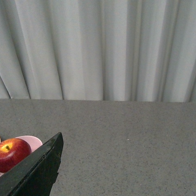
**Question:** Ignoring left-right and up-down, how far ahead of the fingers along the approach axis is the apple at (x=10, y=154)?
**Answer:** 0.166 meters

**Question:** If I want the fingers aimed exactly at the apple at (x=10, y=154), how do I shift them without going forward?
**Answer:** left 0.231 meters, down 0.207 meters

